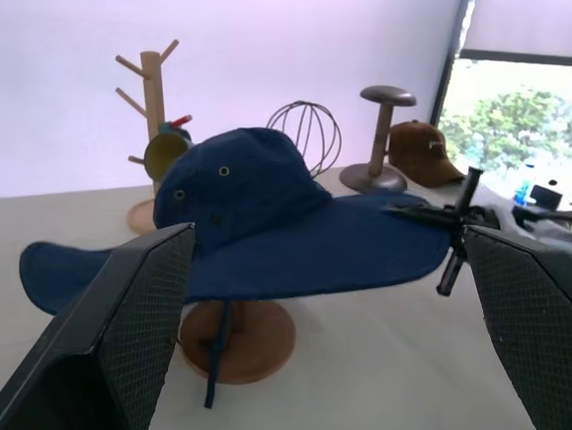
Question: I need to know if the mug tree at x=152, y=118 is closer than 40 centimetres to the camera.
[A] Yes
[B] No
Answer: B

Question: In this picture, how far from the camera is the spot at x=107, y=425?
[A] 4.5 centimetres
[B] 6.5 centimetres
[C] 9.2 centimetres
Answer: B

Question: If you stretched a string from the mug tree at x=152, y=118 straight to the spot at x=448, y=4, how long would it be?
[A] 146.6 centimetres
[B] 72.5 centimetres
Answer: B

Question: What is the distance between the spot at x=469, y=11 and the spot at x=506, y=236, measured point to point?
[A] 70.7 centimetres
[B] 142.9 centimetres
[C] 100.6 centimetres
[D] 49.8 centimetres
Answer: C

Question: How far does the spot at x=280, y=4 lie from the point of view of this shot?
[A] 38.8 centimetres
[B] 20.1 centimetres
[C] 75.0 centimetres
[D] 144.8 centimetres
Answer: C

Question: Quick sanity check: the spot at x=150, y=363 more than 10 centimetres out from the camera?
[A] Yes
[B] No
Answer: B

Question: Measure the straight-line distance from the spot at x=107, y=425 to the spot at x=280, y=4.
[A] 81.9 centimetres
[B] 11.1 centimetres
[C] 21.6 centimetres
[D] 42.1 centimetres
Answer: A

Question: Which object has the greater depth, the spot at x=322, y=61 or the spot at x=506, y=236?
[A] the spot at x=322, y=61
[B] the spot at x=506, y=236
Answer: A

